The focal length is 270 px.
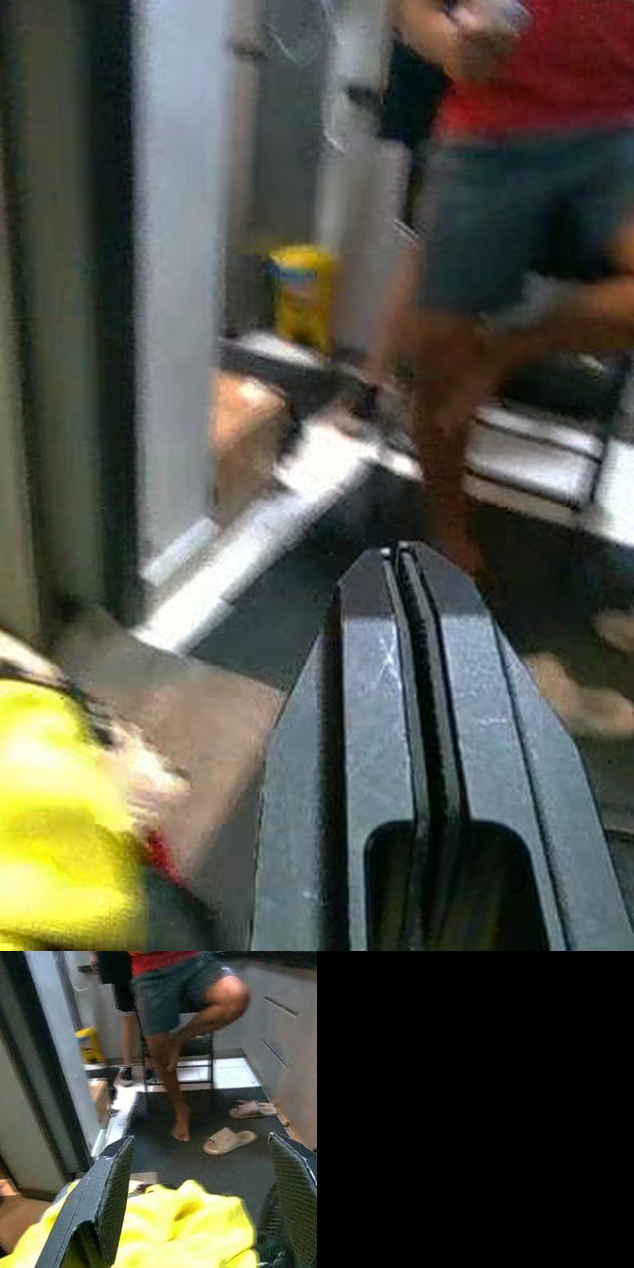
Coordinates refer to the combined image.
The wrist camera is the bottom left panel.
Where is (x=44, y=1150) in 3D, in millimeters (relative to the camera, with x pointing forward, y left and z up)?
(932, 388, -138)

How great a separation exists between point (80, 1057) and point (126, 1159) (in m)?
1.070

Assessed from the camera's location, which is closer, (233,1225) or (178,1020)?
(233,1225)

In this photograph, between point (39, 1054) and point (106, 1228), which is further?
point (39, 1054)

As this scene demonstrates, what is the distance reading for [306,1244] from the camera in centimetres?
7.7

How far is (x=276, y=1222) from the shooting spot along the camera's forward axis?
41.2 centimetres

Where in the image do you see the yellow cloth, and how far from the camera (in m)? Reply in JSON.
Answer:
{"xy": [173, 1228], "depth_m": 0.240}

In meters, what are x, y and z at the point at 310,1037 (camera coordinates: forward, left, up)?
(0.991, -0.575, 0.271)

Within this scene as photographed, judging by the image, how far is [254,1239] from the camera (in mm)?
276

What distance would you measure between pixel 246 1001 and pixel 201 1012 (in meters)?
0.186

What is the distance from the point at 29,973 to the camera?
80.2 centimetres

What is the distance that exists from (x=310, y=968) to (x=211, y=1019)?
386 millimetres

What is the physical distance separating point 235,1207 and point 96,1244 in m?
0.237

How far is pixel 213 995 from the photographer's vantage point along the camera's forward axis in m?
1.028

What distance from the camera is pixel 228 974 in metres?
1.005

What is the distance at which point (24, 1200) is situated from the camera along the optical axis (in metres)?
1.071

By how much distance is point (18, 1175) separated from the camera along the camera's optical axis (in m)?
1.018

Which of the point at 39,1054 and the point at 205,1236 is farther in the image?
the point at 39,1054
